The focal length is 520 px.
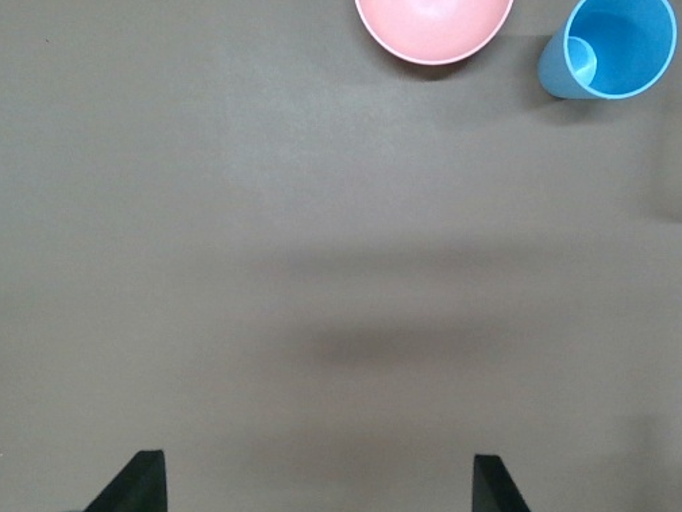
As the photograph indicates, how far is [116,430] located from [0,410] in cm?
12.9

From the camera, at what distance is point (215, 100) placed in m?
0.509

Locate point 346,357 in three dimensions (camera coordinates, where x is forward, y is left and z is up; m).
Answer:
(0.545, -0.006, -0.106)

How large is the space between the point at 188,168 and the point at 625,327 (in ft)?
1.548

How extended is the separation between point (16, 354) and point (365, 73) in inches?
18.38

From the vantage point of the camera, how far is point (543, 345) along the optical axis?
1.748ft

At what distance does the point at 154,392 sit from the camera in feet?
1.845

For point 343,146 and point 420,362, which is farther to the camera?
point 420,362

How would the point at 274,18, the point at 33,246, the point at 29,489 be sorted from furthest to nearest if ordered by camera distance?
1. the point at 29,489
2. the point at 33,246
3. the point at 274,18

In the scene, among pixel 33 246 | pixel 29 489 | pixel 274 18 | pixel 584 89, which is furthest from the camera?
pixel 29 489

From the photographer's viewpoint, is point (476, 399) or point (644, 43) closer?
point (644, 43)

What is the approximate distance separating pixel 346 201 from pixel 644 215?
29.6cm

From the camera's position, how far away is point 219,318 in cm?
54.4

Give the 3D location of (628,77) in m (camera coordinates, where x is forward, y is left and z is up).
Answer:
(0.428, -0.239, 0.148)

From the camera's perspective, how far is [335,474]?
1.868 ft

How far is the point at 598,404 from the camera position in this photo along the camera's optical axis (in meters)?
0.541

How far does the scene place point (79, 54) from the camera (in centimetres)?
50.8

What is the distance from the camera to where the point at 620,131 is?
1.622 ft

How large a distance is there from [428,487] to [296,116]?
418mm

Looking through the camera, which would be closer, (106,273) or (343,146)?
(343,146)

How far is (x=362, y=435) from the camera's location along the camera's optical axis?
1.836ft

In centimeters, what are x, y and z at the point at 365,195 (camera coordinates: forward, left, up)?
(51.6, -2.4, 6.0)

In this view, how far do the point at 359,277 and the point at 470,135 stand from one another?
17.5 cm
